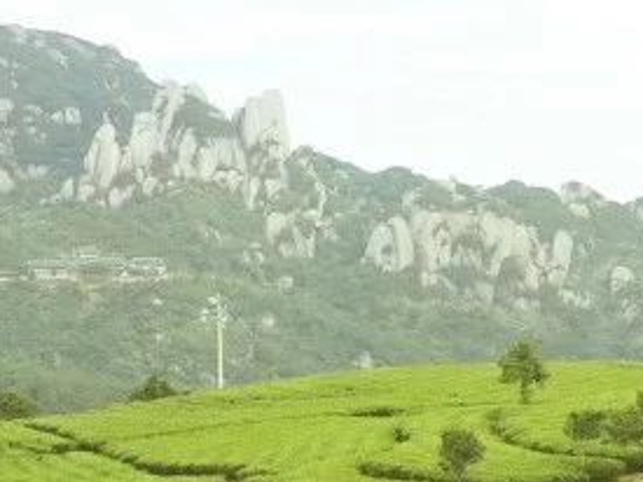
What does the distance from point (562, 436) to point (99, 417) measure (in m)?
26.1

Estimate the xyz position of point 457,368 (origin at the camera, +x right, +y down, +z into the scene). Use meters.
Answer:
(6.48, 6.09, 78.72)

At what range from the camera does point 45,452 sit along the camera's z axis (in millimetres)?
64000

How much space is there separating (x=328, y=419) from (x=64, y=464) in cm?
978

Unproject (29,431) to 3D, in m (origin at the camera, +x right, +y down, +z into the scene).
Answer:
(-11.28, 7.55, 67.90)

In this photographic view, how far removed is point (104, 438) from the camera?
2561 inches

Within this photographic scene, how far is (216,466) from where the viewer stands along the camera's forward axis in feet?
183

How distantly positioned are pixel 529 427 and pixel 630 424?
973 cm

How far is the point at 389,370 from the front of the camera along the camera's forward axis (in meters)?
80.4

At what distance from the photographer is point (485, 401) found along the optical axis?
64323 mm

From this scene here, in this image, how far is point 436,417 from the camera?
195 ft

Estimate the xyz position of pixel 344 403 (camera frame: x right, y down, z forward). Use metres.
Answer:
(1.02, 6.62, 67.80)

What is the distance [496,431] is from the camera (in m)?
54.2

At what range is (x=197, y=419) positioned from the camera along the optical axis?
6850cm

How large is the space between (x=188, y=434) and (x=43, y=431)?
651cm

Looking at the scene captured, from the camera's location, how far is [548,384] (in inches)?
2643
